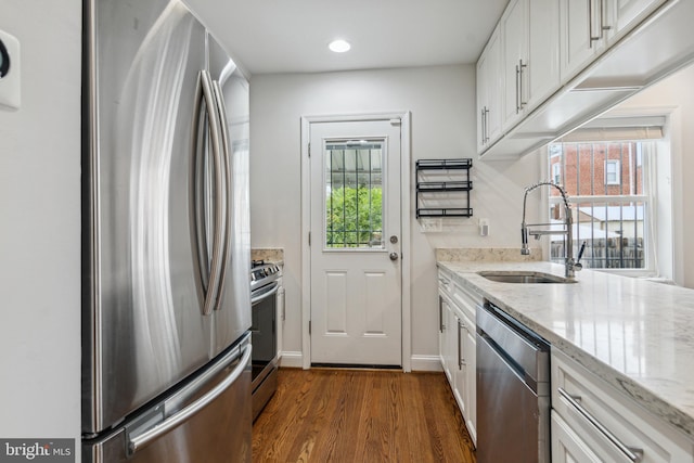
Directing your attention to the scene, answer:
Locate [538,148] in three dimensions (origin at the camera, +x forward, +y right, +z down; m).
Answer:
(2.38, 1.34, -0.58)

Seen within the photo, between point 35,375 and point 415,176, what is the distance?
2.62 m

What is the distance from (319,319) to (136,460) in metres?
2.18

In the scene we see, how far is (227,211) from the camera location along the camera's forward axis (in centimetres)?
108

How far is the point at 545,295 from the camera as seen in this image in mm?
1305

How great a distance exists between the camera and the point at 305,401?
7.70 feet

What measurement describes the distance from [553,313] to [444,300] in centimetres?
156

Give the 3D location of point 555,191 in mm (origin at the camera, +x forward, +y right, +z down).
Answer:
(2672, 1644, -316)

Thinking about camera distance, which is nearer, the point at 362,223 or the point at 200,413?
the point at 200,413

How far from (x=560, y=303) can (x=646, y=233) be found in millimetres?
1913

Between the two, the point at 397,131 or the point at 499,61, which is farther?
the point at 397,131

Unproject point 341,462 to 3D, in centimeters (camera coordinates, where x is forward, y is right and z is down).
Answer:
(172, -3, 117)

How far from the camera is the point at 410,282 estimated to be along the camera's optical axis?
286 centimetres

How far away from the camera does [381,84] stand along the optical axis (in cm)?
292

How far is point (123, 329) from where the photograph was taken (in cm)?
74

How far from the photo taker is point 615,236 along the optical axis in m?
2.52

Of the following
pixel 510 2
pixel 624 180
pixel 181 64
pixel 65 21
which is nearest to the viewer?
pixel 65 21

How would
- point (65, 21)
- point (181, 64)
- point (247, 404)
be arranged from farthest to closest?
point (247, 404) > point (181, 64) > point (65, 21)

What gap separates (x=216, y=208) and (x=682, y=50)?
63.0 inches

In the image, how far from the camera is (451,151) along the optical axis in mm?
2840

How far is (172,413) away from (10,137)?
2.37 ft

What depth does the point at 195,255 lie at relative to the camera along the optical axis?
38.5 inches

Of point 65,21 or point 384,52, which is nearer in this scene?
point 65,21
